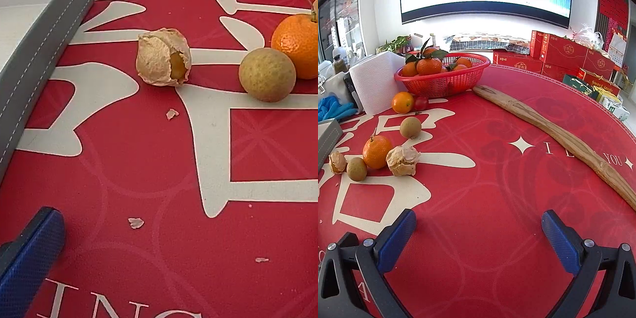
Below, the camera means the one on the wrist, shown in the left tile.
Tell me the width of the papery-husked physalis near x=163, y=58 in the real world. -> 26 millimeters
